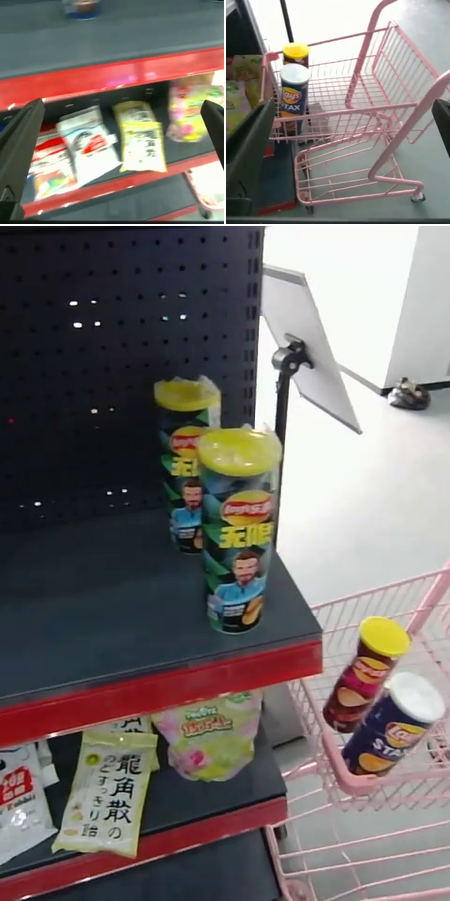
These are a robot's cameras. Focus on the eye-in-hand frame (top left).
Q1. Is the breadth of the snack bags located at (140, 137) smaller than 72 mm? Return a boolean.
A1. false

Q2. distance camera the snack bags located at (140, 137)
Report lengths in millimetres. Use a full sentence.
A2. In camera coordinates, the snack bags located at (140, 137) has a depth of 687 mm.

